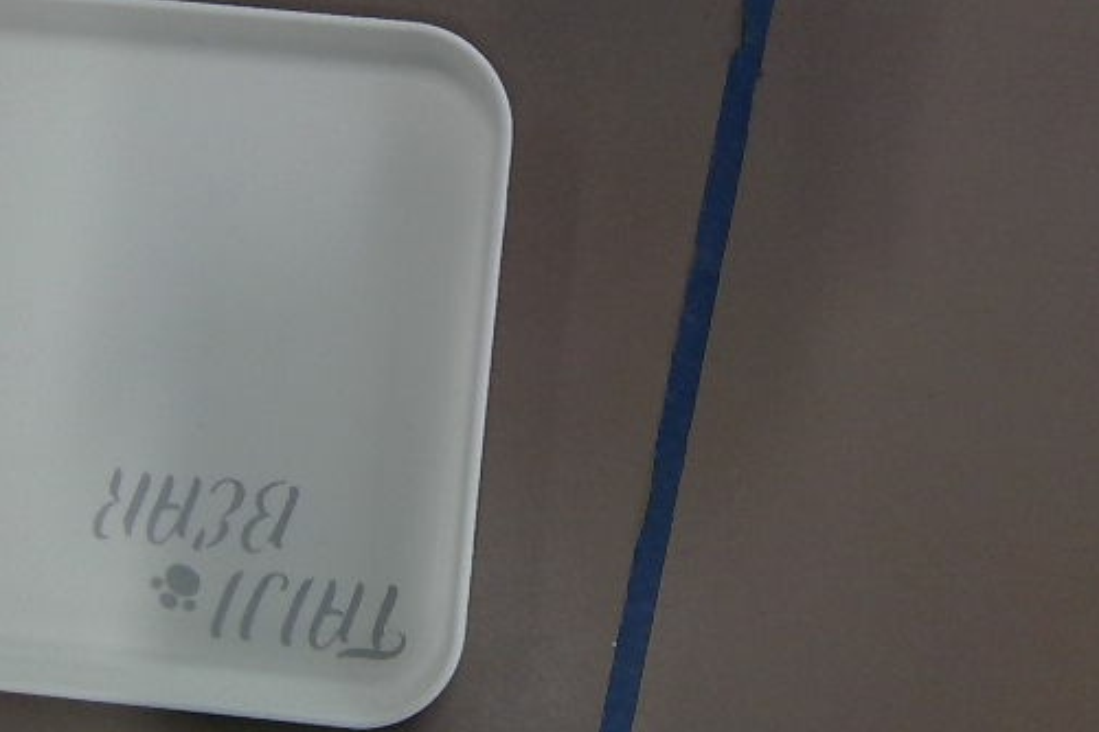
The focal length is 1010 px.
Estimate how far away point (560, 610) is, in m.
0.333
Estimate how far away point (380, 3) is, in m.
0.325
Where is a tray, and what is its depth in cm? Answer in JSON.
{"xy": [218, 268], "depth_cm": 32.9}
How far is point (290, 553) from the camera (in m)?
0.333
